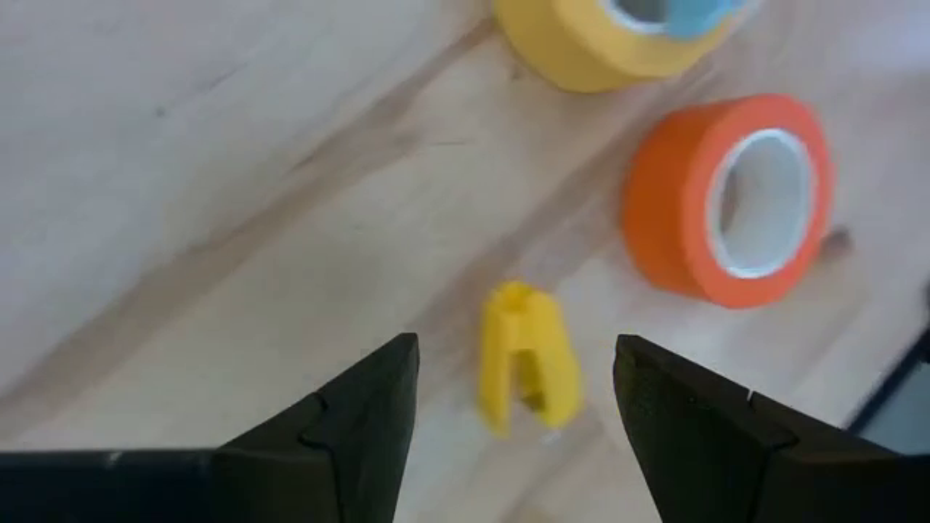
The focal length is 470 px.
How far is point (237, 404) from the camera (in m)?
0.110
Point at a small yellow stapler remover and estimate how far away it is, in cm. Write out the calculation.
Position in the image: (526, 356)
Endpoints: (513, 281), (533, 411)
Size in the image = sqrt((533 - 513)^2 + (411 - 281)^2) = 132 px
Real size ≈ 3.6 cm
Depth = focal length * real size / size in the image = 470 * 3.6 / 132 = 12.8 cm
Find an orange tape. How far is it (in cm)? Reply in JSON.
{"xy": [734, 196], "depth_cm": 15.5}
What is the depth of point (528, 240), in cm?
13.3
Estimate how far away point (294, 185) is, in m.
0.107
